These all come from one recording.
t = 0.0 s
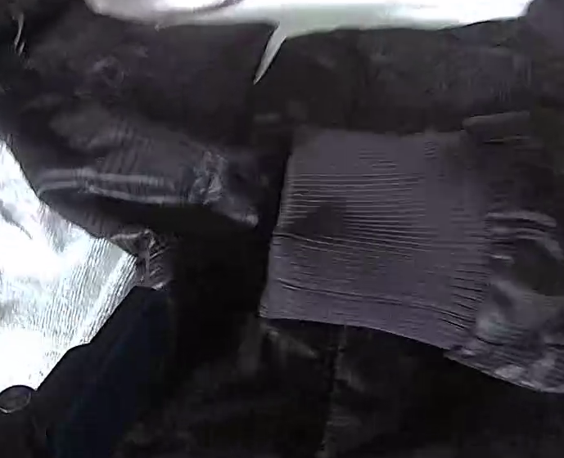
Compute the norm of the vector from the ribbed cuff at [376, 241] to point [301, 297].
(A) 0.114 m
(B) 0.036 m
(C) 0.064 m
B
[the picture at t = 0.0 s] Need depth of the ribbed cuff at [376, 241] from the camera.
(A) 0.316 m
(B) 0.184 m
B
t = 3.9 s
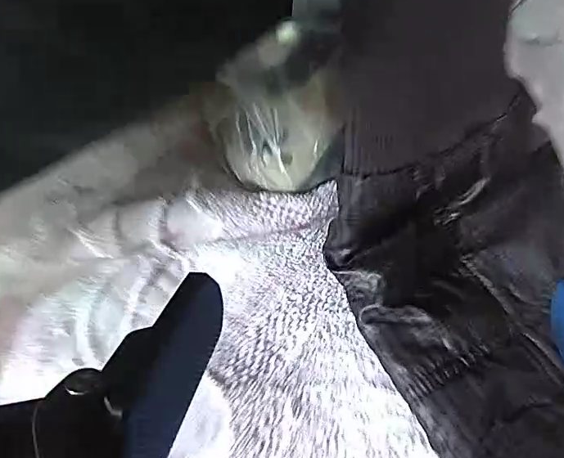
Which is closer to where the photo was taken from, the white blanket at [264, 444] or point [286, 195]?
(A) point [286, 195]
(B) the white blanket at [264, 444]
B
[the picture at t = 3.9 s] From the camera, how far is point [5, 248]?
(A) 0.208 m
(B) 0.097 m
A
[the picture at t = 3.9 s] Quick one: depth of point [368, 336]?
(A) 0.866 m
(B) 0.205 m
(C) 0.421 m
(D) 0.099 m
B
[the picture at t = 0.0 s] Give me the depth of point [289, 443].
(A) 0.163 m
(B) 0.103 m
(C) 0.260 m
A
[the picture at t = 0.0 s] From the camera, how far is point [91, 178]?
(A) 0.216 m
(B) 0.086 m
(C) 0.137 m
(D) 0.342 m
A
